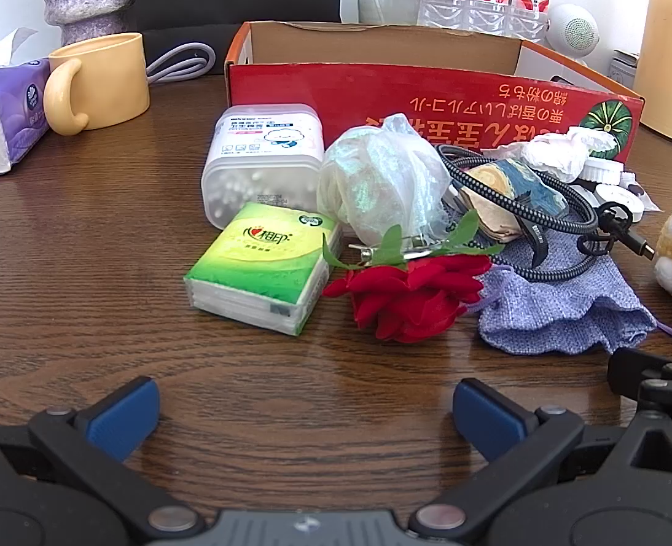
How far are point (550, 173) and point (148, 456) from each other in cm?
28.0

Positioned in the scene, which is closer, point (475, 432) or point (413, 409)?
point (475, 432)

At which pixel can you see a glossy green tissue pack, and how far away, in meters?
(263, 266), 0.184 meters

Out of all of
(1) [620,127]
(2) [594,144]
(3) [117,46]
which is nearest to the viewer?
(2) [594,144]

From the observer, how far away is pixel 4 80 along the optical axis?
275mm

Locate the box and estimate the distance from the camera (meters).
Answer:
[428,94], 0.288 meters

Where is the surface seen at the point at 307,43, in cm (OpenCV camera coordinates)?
(-2.9, -25.6, 46.6)

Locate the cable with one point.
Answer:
[515,204]

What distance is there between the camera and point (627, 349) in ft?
0.479

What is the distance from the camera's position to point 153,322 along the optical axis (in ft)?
0.604

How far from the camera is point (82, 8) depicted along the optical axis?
0.445 metres

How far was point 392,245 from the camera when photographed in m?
0.163

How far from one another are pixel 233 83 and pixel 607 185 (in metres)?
0.274

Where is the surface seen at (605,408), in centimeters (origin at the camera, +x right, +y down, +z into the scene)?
(10.7, 5.3, 15.4)

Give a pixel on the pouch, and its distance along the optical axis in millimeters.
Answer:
(558, 304), 173 millimeters

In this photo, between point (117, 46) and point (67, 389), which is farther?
point (117, 46)

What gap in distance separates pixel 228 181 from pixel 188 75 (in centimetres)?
35.4

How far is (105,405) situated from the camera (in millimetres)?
106

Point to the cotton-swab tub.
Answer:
(260,156)

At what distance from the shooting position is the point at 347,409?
0.512 ft

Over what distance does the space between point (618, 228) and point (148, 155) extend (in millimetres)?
324

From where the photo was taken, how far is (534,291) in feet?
0.611

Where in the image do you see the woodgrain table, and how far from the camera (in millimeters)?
(4, 291), 192 millimeters
